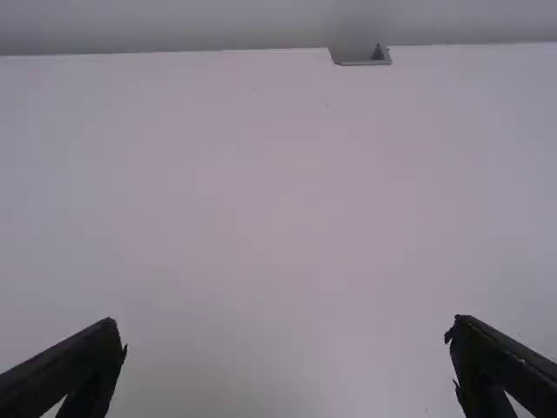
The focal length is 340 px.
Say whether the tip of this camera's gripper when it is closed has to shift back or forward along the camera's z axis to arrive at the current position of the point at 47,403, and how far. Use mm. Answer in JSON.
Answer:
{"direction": "back", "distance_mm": 28}

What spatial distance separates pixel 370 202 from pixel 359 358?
121mm

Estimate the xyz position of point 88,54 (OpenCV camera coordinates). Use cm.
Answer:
(-19.5, -15.6, 33.2)

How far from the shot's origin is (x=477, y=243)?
271 mm

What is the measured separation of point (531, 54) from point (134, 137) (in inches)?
17.90

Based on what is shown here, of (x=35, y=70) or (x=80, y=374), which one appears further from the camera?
(x=35, y=70)

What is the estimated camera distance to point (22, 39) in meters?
0.333

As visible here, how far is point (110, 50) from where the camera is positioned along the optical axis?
356 millimetres

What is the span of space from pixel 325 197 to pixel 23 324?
0.225 metres

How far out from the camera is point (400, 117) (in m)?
0.330

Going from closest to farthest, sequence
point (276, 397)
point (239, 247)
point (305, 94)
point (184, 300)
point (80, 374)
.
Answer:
point (80, 374), point (276, 397), point (184, 300), point (239, 247), point (305, 94)

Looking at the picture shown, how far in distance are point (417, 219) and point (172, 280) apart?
0.194 metres

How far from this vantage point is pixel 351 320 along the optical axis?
23.4 centimetres

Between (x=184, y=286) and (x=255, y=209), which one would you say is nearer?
(x=184, y=286)

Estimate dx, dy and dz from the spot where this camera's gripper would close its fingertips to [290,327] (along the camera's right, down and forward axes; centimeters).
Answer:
(0.2, 4.3, 13.2)

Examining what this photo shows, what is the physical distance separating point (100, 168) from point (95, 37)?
0.547ft

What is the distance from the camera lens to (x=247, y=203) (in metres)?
0.269

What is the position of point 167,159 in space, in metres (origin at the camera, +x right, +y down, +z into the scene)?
(-0.098, -0.044, 0.281)

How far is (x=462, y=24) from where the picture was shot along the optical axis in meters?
0.401

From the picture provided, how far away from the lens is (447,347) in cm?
23.1

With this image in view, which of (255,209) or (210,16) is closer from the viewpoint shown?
(255,209)

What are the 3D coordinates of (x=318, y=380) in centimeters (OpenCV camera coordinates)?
(2.0, 10.6, 21.4)

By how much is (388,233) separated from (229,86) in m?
0.204

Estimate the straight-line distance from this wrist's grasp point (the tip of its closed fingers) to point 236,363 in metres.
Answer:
0.137

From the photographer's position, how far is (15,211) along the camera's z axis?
0.247 meters

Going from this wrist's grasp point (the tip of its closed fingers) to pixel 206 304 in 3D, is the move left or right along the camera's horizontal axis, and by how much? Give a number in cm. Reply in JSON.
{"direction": "left", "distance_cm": 5.4}

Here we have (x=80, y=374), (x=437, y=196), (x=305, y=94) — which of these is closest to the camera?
(x=80, y=374)
